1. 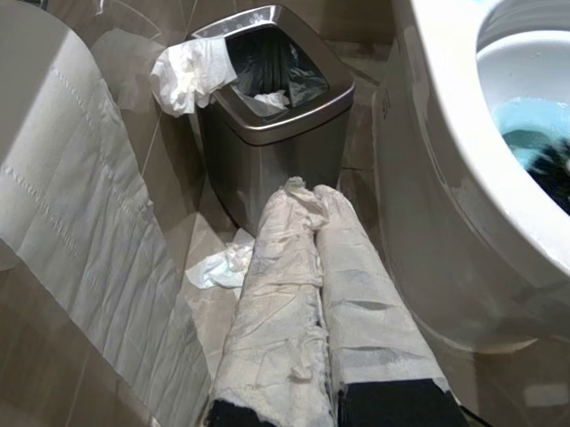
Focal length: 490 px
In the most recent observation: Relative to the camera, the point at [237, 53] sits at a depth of 29.0 inches.
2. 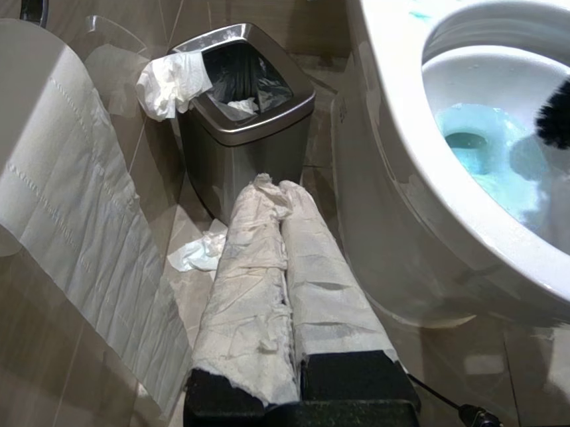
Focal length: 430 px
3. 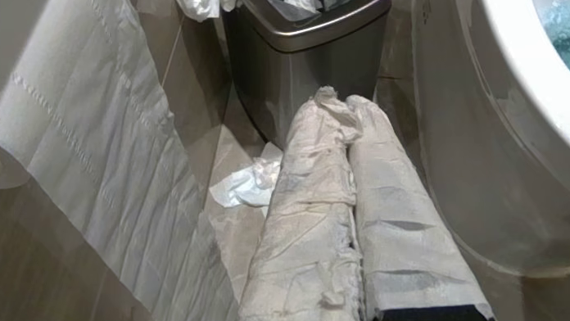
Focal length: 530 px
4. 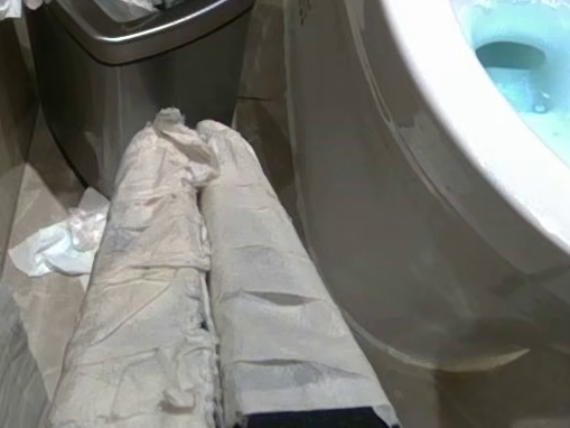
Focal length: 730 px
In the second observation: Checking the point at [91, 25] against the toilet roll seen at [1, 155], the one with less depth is the toilet roll seen at [1, 155].
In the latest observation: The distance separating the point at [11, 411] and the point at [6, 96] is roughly 15.5 inches.
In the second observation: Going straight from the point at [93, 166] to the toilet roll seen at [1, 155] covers 2.9 inches.
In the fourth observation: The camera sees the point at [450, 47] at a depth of 19.2 inches.
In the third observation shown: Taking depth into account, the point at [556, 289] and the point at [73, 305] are 25.2 inches apart.
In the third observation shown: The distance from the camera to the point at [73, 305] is 18.8 inches.
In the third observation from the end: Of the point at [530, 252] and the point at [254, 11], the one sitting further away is the point at [254, 11].
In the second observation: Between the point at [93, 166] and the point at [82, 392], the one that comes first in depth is the point at [93, 166].
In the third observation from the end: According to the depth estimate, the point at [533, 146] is 26.6 inches from the camera.
